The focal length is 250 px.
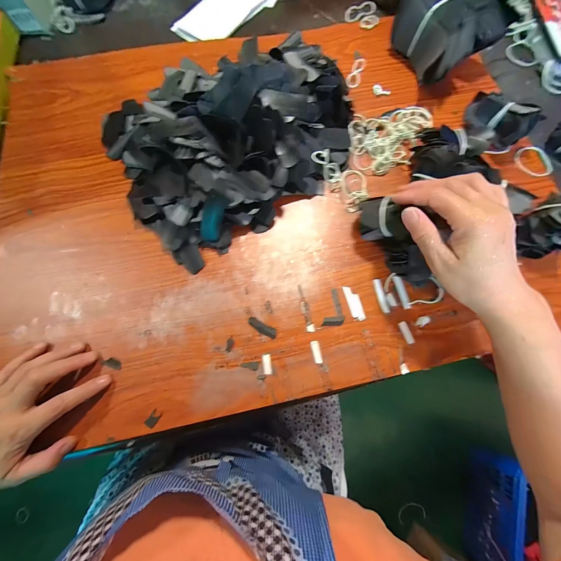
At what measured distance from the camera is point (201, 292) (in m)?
0.330

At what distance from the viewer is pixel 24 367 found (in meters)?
0.271

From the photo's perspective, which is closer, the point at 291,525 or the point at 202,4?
the point at 291,525

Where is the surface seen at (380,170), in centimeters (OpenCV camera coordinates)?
(14.9, -16.6, 37.6)

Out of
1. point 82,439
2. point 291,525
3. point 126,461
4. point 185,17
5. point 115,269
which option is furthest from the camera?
point 185,17

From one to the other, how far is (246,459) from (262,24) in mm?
761

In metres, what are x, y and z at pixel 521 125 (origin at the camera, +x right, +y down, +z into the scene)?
(0.342, -0.219, 0.355)

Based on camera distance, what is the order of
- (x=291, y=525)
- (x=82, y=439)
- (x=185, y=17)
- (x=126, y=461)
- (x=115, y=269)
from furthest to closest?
(x=185, y=17) > (x=126, y=461) > (x=115, y=269) > (x=82, y=439) > (x=291, y=525)

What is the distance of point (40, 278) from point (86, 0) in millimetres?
547

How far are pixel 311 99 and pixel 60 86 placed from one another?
1.376 feet

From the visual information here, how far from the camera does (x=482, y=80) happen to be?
0.439m

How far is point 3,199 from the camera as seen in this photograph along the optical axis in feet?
1.179

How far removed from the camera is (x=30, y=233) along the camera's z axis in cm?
34.0

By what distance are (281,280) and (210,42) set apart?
1.558ft

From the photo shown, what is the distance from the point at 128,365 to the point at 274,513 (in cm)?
22.4

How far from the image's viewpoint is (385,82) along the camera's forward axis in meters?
0.431

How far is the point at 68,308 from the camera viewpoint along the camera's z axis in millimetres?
321

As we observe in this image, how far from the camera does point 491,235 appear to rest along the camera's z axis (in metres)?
0.208

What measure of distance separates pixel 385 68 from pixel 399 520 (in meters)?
1.366

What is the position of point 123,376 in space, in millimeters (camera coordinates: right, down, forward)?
(-188, 115, 301)

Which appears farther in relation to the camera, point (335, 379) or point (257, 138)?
point (257, 138)

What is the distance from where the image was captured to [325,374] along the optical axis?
0.993 ft

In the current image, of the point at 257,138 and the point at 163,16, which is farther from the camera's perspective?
the point at 163,16
